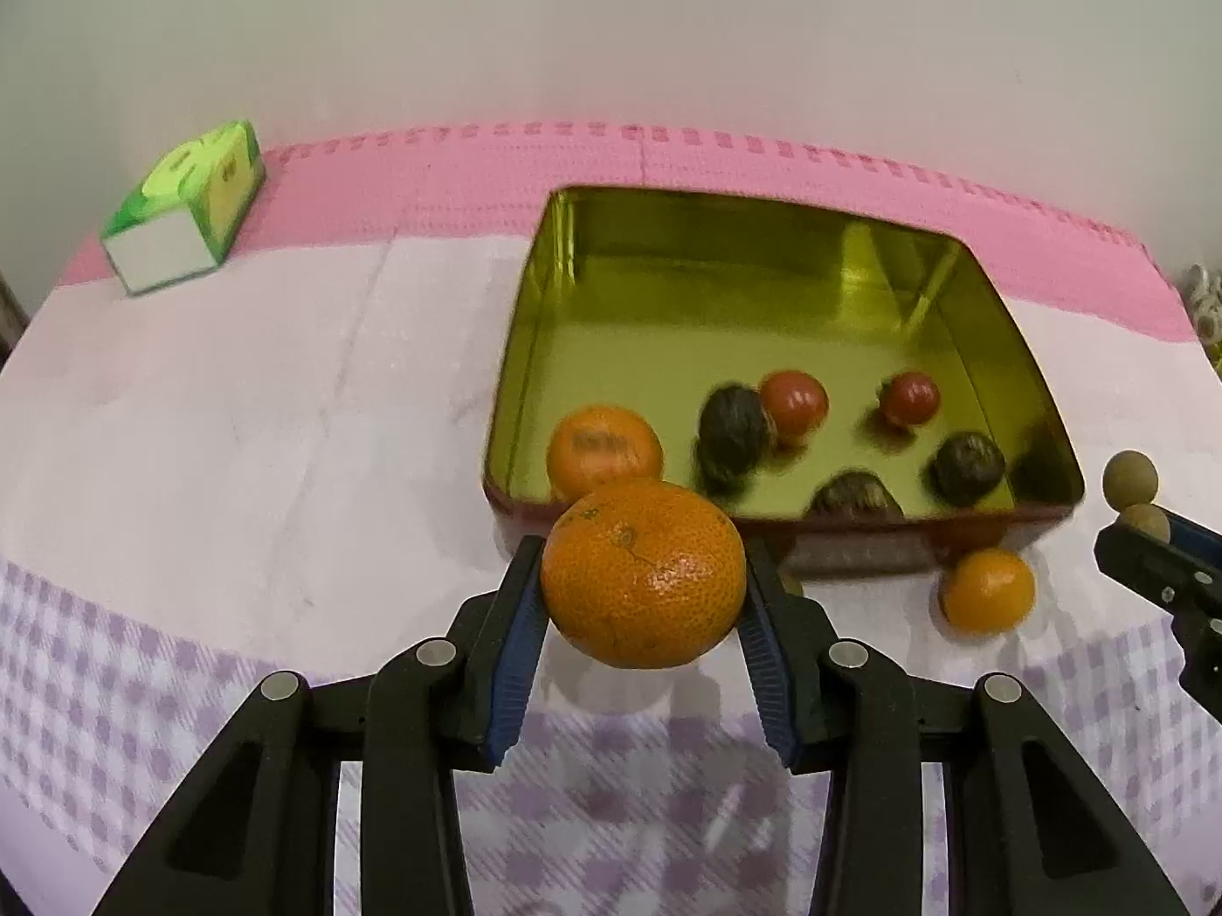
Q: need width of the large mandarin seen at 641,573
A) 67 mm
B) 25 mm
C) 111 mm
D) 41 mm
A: D
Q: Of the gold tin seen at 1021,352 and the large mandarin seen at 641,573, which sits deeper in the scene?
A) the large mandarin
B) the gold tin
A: B
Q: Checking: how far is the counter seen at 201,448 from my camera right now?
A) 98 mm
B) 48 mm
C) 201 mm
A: C
